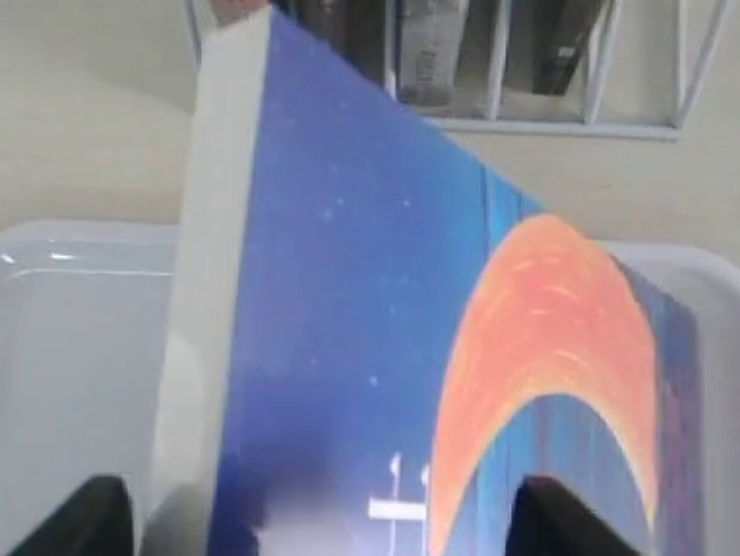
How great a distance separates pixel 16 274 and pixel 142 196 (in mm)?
49

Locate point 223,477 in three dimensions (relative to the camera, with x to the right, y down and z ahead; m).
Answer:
(-0.017, 0.023, 0.110)

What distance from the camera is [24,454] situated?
30.4 cm

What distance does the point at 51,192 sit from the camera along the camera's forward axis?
0.330 metres

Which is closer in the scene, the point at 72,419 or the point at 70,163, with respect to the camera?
the point at 72,419

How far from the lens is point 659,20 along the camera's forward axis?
0.330 meters

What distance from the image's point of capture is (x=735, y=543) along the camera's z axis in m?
0.283

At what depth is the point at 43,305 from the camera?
0.315 meters

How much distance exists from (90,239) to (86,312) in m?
0.025

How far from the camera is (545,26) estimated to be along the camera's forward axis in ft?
0.991

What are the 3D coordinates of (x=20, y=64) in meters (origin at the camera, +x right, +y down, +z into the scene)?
(-0.126, -0.077, 0.342)

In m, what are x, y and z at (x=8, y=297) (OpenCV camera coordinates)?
(-0.121, 0.006, 0.316)

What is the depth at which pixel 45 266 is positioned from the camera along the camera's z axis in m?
0.317

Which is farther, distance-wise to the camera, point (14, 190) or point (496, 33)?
point (14, 190)

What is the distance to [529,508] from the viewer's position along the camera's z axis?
111 mm

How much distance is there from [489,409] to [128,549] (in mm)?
72

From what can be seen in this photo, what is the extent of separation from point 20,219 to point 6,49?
6.5cm

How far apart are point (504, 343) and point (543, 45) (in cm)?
16.3

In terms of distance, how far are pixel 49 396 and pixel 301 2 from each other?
0.489 feet

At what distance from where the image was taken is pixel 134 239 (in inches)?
12.47

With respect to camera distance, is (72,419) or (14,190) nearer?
(72,419)
